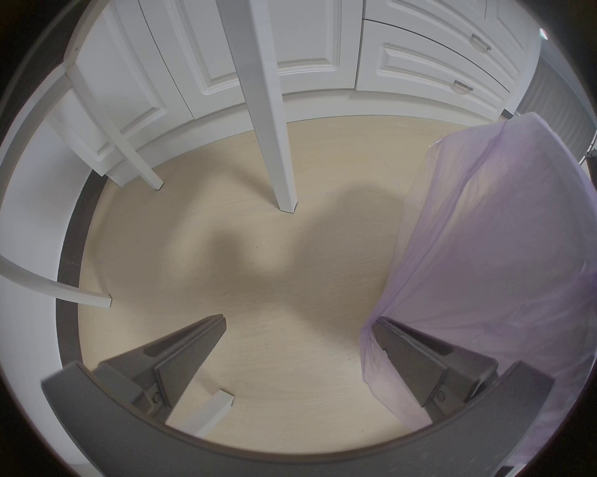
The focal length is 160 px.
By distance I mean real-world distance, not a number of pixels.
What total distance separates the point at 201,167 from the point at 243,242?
25.2cm

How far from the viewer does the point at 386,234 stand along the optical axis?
247mm

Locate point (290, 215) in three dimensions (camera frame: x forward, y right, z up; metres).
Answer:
(0.272, -0.014, 0.040)

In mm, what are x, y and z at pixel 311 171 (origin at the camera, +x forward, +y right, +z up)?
(307, 25, 135)

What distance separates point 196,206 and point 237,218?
110mm

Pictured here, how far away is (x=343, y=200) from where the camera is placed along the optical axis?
277 millimetres

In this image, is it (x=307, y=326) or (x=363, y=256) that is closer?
(x=307, y=326)

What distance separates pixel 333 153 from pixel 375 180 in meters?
0.110

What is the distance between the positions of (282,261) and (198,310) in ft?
0.529

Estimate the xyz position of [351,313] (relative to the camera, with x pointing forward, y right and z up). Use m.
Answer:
(0.208, 0.074, -0.104)

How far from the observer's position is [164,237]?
27.8cm

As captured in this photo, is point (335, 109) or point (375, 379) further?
point (335, 109)

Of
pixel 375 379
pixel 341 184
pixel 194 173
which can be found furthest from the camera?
pixel 194 173

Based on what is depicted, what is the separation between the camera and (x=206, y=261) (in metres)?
0.251

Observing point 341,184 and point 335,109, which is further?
point 335,109

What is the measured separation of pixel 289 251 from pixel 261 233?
5.6 centimetres

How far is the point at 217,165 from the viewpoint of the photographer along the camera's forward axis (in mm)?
340

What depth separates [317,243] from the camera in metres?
0.250

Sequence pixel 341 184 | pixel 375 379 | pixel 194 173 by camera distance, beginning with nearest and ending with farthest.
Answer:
1. pixel 375 379
2. pixel 341 184
3. pixel 194 173

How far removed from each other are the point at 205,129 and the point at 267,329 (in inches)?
18.84

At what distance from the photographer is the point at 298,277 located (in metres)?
0.233

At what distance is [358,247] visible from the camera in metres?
0.243

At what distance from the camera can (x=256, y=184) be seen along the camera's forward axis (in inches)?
11.99
